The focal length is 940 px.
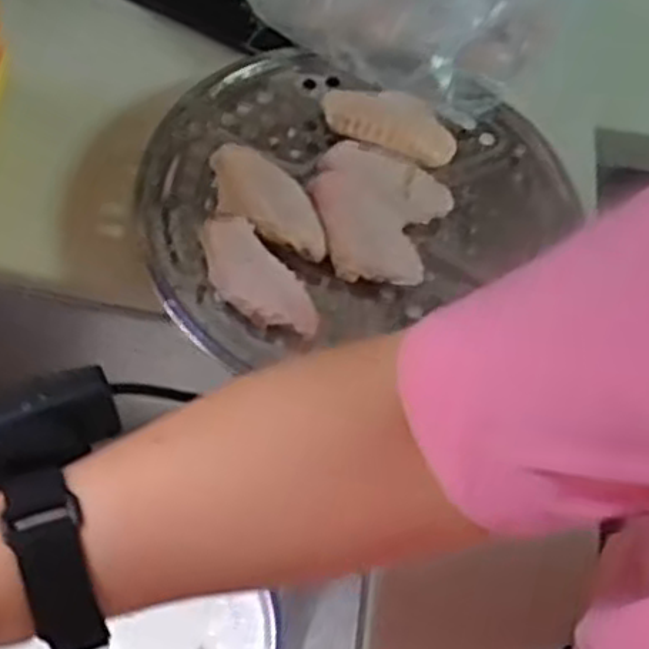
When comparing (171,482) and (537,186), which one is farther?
(537,186)

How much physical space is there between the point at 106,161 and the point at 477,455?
0.373m

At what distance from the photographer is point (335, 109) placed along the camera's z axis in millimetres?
577

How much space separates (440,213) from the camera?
55.4 cm

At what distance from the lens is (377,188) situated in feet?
1.789

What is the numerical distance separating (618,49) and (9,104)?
0.512 m

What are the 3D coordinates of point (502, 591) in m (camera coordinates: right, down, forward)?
(0.086, 0.131, 0.478)

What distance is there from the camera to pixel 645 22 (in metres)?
0.819

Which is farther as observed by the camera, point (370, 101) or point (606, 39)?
point (606, 39)

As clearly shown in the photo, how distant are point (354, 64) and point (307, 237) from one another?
0.148 metres

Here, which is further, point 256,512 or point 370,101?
point 370,101

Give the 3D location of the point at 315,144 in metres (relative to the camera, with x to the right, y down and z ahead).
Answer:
(-0.006, -0.107, 0.575)

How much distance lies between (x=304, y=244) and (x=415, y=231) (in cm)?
7.0

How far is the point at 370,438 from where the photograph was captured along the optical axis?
1.074 ft

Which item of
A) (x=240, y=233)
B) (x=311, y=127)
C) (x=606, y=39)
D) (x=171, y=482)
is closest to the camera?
(x=171, y=482)

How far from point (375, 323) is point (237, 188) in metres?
0.107

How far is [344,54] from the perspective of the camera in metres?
0.608

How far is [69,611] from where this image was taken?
32.7 centimetres

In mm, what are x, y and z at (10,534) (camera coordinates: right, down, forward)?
(-108, 73, 313)

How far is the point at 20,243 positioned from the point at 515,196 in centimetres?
29.2

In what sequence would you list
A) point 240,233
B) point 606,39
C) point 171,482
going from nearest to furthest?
point 171,482, point 240,233, point 606,39

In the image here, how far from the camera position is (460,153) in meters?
0.599

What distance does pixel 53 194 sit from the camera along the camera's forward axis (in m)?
0.570
